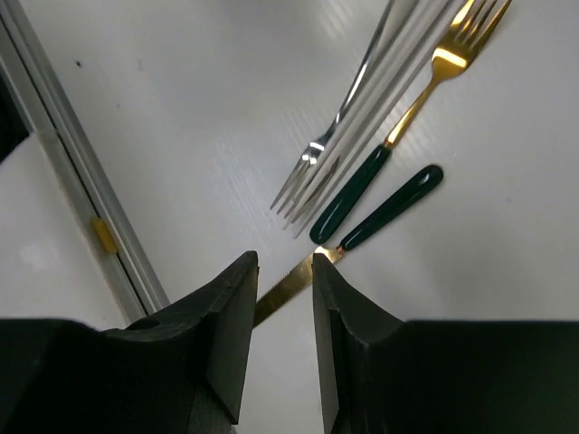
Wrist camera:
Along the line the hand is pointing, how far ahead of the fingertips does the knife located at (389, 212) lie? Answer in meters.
0.072
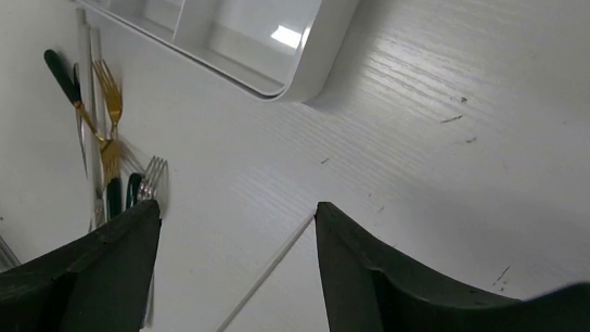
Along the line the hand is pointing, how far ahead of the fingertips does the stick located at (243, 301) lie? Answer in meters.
0.044
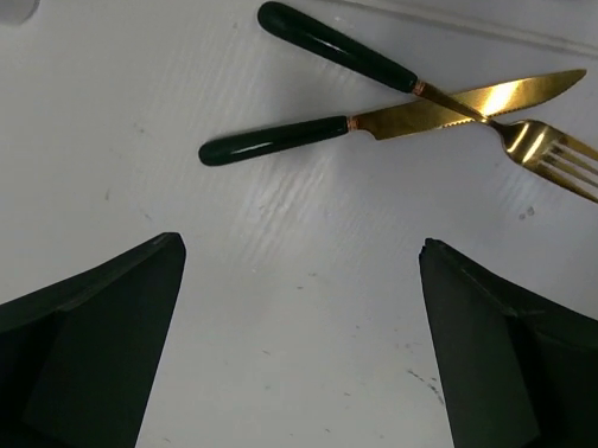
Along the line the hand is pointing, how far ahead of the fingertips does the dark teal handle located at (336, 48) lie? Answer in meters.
0.116
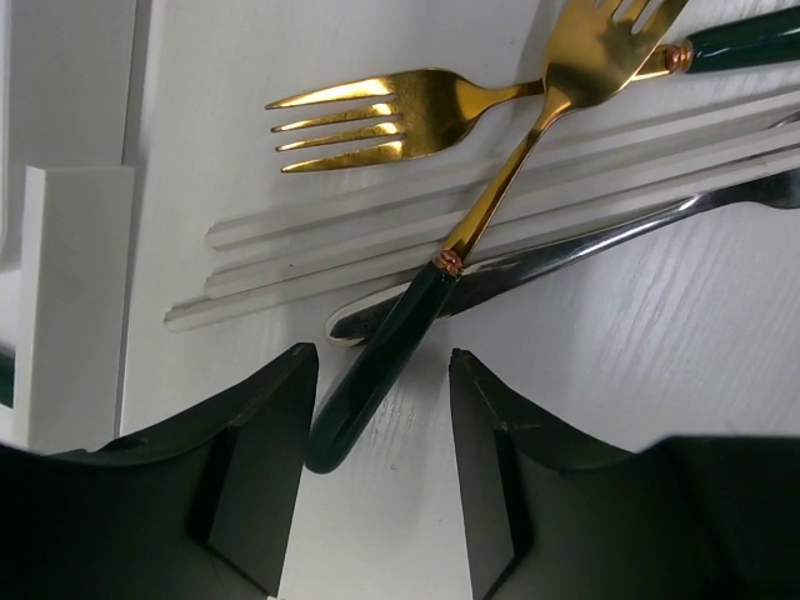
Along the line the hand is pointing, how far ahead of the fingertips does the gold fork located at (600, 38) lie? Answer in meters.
0.050
